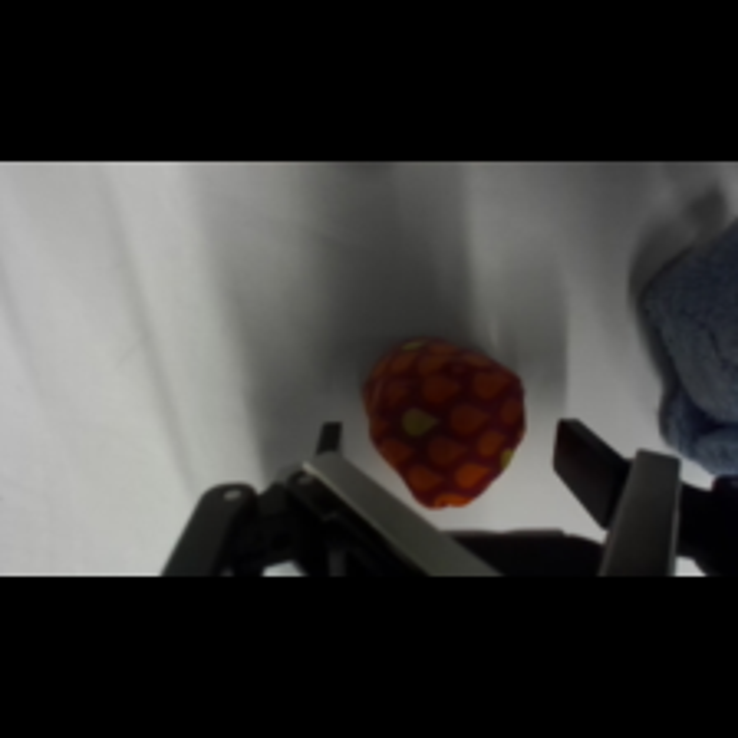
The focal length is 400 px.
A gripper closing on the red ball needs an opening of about 6.8 cm.
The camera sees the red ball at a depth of 15.6 cm.
